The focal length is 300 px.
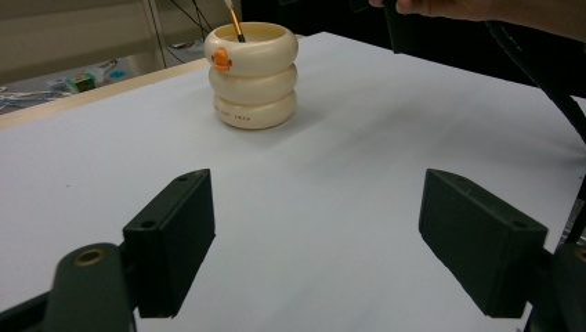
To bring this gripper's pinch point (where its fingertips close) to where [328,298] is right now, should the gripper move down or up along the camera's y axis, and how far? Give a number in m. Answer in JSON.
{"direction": "down", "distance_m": 0.080}

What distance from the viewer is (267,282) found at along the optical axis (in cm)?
20.7

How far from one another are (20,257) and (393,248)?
0.904 ft

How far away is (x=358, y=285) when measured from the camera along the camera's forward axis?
20.6 cm

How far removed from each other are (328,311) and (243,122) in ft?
0.721

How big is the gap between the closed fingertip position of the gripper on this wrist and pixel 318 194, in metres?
0.163

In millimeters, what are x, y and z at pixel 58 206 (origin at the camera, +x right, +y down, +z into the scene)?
(-202, 35, 256)

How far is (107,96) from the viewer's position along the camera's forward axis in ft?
1.526

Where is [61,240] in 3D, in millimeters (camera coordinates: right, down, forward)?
(-178, 57, 229)

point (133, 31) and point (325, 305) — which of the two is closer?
point (325, 305)

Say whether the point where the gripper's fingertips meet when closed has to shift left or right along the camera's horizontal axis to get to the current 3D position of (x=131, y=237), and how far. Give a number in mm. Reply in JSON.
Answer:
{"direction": "left", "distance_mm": 45}

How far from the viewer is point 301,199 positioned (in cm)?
26.9

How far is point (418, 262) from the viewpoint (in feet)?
0.726

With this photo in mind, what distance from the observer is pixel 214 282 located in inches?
8.09

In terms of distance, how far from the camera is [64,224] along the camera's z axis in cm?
24.0

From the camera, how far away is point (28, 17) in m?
1.193

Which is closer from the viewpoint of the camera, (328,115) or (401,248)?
(401,248)

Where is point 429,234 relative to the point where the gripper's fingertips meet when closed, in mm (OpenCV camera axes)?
(37, 16, -10)

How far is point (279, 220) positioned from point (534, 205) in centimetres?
23.0

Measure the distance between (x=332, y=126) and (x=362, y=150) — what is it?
5.5 cm

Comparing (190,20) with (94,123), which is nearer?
(94,123)

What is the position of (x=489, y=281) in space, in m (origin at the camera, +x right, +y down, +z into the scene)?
(0.048, 0.028, 0.073)

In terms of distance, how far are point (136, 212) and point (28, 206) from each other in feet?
0.308

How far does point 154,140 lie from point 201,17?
4.860 ft

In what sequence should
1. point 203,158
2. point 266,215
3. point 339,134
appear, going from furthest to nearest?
point 339,134 → point 203,158 → point 266,215

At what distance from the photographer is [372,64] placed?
1.737 ft

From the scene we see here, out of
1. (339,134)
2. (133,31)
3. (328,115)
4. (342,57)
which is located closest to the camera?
(339,134)
